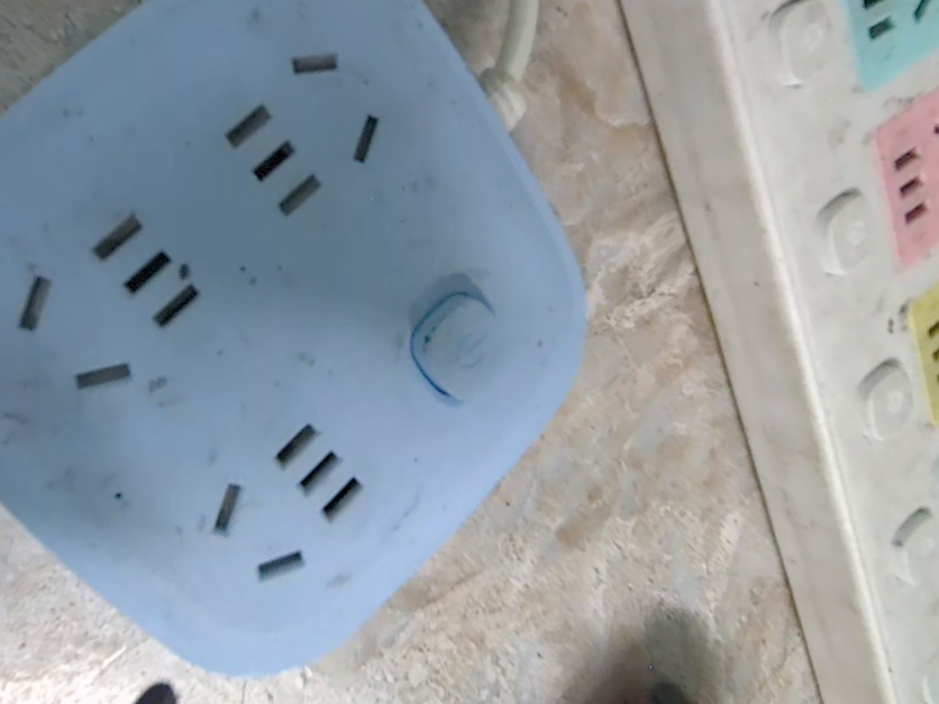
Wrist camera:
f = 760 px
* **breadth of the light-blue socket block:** 97 millimetres.
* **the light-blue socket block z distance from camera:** 117 millimetres.
